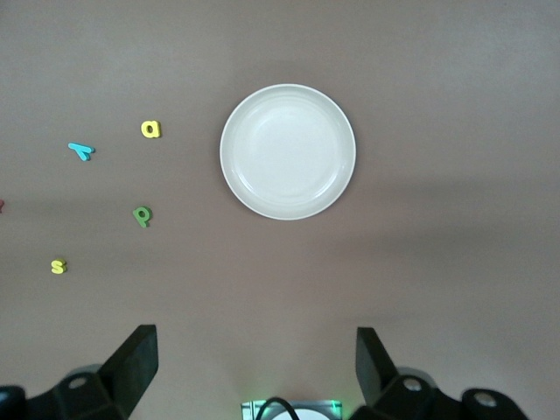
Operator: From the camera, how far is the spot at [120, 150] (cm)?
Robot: Looks like 52.1 cm.
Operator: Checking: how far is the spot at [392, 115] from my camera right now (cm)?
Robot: That's 50.0 cm.
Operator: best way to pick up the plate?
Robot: Grip it by the rim and keep it level as you lift.
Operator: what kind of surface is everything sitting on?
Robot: A plain, flat greyish-brown surface.
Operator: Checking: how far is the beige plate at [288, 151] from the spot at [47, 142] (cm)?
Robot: Roughly 37.2 cm in a straight line.
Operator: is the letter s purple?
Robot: no, it's yellow
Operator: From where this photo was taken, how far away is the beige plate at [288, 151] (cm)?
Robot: Close to 51.4 cm.
